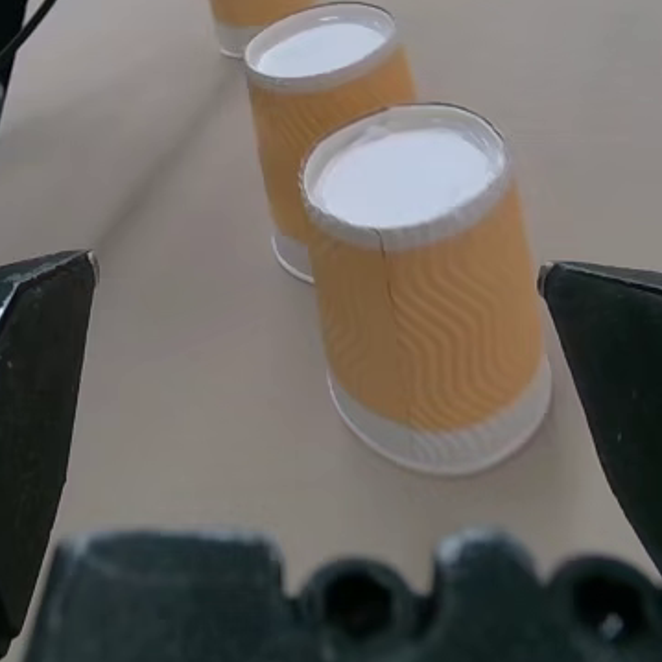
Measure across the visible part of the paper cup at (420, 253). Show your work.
True size ≈ 10.3 cm
Endpoints: (398, 109), (454, 472)
Size in the image = √((454 − 398)² + (472 − 109)²) = 367 px
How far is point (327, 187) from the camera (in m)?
0.186
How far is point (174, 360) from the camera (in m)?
0.266
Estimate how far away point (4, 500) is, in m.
0.067
